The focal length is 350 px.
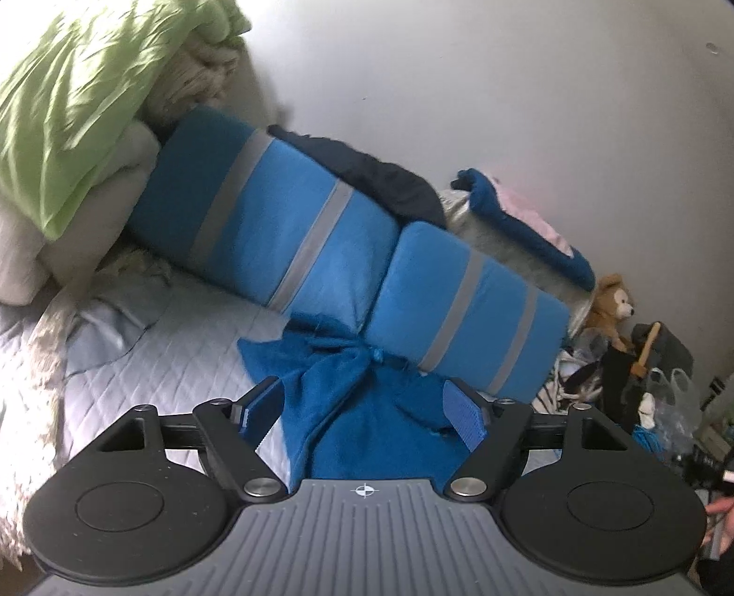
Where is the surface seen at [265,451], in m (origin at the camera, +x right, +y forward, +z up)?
(-0.128, 0.399, -0.194)

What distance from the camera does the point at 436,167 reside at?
102.8cm

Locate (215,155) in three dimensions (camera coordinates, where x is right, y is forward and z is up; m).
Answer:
(-0.295, 0.597, 0.281)

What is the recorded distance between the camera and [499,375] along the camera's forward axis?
0.87 meters

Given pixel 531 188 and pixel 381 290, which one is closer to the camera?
pixel 381 290

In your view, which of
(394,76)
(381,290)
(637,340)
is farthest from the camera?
(637,340)

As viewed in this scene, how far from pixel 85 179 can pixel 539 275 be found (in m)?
1.11

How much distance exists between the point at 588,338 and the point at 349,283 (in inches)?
31.13

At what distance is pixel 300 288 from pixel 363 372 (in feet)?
0.75

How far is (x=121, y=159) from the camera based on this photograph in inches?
16.79

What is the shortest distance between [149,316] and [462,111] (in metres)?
1.01

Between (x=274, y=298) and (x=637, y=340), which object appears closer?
(x=274, y=298)

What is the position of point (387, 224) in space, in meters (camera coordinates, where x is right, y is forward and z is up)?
(0.047, 0.782, 0.168)

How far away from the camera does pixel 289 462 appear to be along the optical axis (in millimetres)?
397

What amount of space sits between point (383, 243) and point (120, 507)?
2.470 ft

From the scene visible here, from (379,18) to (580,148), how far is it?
0.83 m

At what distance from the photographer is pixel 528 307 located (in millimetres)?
869

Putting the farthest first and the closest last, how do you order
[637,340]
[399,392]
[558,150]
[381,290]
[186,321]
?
[637,340] > [558,150] > [381,290] > [399,392] > [186,321]

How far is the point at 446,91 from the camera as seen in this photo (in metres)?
0.93

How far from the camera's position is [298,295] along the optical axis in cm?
71.1

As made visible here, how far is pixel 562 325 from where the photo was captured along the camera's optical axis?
91.1 cm

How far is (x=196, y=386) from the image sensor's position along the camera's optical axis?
0.43 m

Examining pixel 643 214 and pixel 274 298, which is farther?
pixel 643 214
